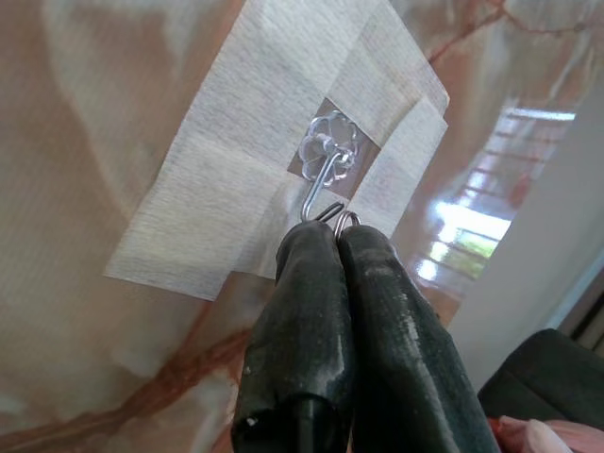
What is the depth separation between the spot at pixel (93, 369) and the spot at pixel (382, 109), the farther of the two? 2.8 centimeters
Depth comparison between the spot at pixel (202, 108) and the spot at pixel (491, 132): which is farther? the spot at pixel (491, 132)
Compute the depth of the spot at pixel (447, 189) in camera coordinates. 17.6 centimeters
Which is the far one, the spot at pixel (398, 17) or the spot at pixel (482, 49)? the spot at pixel (482, 49)
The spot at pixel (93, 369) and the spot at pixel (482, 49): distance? 16.8 centimeters
